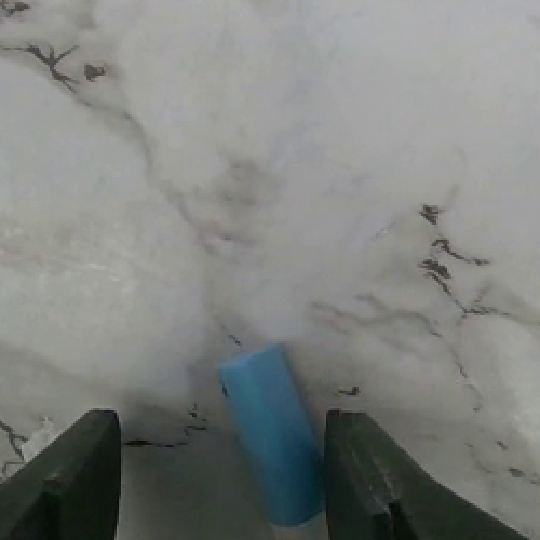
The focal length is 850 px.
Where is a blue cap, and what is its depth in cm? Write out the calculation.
Location: (260, 387)
Edges: (247, 354), (308, 520)
Size in pixels = sqrt((308 - 247)^2 + (520 - 354)^2) = 177 px
Physical size ≈ 3.2 cm
Depth = focal length * physical size / size in pixels = 850 * 3.2 / 177 = 15.4 cm
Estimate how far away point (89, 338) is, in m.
0.157
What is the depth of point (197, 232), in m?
0.155
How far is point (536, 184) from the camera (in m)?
0.151
